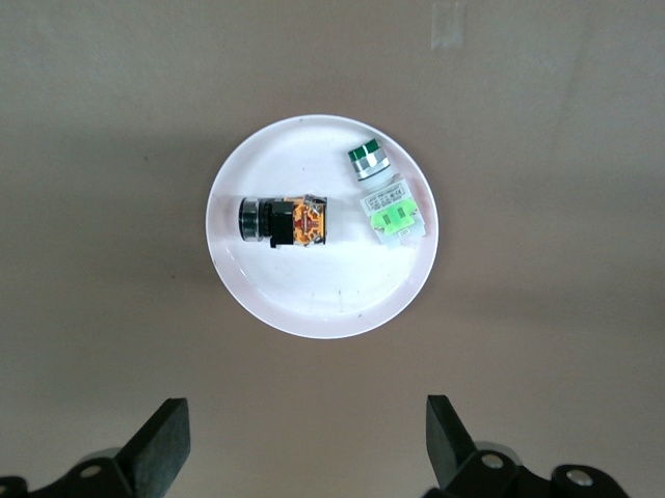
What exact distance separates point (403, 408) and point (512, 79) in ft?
0.99

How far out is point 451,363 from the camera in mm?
373

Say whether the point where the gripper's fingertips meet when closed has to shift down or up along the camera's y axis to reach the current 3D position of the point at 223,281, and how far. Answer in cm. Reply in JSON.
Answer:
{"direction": "up", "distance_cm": 3.8}

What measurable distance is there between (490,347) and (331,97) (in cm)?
25.7

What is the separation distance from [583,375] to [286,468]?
0.31 m

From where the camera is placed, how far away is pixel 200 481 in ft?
1.45

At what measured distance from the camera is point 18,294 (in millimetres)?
378

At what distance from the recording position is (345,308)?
359 millimetres

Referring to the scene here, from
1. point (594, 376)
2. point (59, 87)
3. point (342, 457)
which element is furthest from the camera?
point (342, 457)

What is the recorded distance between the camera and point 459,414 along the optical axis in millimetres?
392

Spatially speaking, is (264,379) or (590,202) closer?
(590,202)

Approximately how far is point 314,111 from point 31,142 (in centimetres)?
23.6

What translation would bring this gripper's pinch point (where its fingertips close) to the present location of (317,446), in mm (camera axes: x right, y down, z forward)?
(-9, 138, 251)

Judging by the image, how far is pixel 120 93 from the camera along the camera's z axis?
313mm

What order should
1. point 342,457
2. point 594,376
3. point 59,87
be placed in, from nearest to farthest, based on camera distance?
1. point 59,87
2. point 594,376
3. point 342,457

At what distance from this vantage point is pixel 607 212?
31.9 cm

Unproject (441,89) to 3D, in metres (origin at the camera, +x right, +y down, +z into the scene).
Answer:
(0.078, -0.122, 0.297)

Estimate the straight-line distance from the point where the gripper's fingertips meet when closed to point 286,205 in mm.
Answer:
176

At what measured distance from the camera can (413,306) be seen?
0.36 metres

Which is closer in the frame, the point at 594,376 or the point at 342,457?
the point at 594,376

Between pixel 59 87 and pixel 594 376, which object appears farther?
pixel 594 376

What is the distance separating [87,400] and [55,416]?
0.150 feet

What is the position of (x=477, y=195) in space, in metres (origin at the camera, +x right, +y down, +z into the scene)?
(0.113, -0.046, 0.321)

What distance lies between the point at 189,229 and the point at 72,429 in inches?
10.79

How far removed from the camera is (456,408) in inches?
15.31

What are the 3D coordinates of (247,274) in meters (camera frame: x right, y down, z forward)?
(-0.077, 0.018, 0.353)

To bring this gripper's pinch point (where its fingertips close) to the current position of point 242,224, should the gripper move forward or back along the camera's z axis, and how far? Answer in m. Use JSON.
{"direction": "forward", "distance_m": 0.144}
